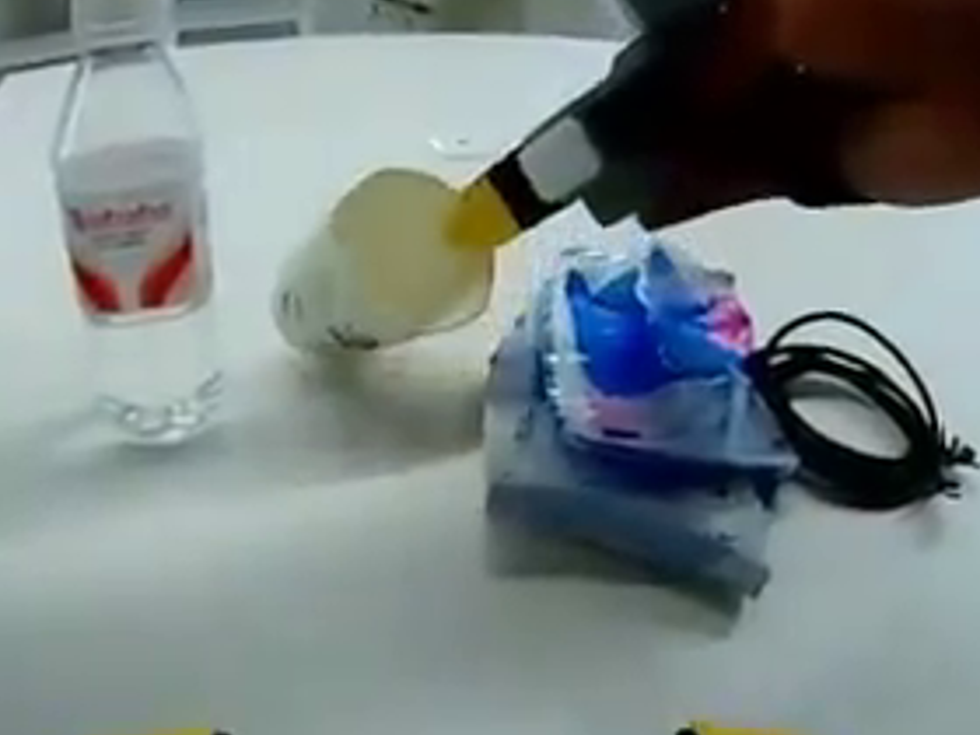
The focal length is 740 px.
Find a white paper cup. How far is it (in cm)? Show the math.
Position in the image: (376, 281)
Opposite edges: (354, 186), (398, 341)
Size in pixels = √((398 - 354)² + (341 - 186)²) = 161 px
Actual size ≈ 6.2 cm
Distance = focal length · actual size / size in pixels = 740 · 6.2 / 161 = 28.5 cm
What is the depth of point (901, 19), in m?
0.132
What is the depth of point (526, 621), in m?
0.231
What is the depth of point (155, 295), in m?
0.239
